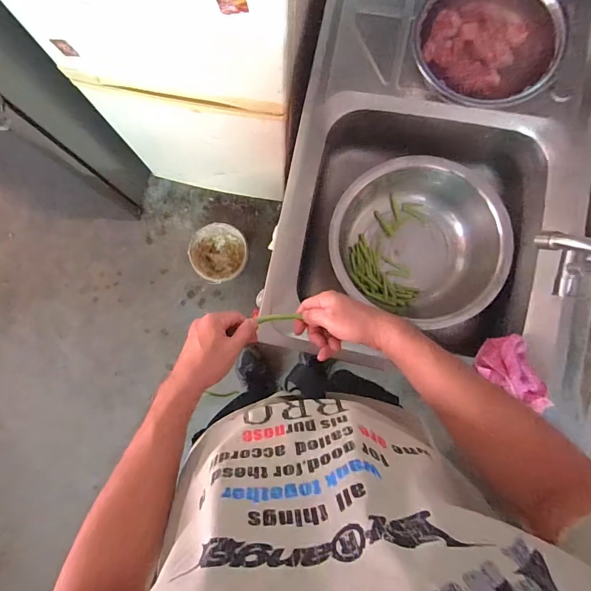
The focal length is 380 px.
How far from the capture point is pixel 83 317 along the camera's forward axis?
1508 mm

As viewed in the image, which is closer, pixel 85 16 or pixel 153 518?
pixel 153 518

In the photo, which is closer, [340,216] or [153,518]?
[153,518]

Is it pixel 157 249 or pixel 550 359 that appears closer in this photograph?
pixel 550 359

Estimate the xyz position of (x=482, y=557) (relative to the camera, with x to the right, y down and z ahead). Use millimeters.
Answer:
(101, 144, 231)

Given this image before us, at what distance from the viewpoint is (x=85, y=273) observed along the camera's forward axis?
4.909ft

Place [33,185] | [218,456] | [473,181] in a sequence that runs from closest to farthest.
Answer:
[218,456], [473,181], [33,185]

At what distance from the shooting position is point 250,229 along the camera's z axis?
1.526 metres

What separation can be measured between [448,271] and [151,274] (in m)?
1.126

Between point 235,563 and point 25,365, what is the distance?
1.702 metres

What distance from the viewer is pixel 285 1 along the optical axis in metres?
0.499

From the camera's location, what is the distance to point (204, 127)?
3.672 feet

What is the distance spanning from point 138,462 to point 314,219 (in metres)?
0.637

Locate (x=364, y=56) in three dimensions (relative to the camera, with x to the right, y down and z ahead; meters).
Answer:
(0.127, -0.463, 0.727)

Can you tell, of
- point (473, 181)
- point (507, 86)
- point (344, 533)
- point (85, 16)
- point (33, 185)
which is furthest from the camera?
point (33, 185)

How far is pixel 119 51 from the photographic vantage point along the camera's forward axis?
65.1 centimetres

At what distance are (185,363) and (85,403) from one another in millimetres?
1378

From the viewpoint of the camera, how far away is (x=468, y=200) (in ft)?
2.694

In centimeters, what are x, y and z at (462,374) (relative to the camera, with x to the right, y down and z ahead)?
(17.2, 8.2, 43.0)

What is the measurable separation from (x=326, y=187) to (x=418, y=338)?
0.514m

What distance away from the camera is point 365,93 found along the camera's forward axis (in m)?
0.726

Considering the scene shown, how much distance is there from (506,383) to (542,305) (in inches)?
6.48

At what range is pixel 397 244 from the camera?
875 mm
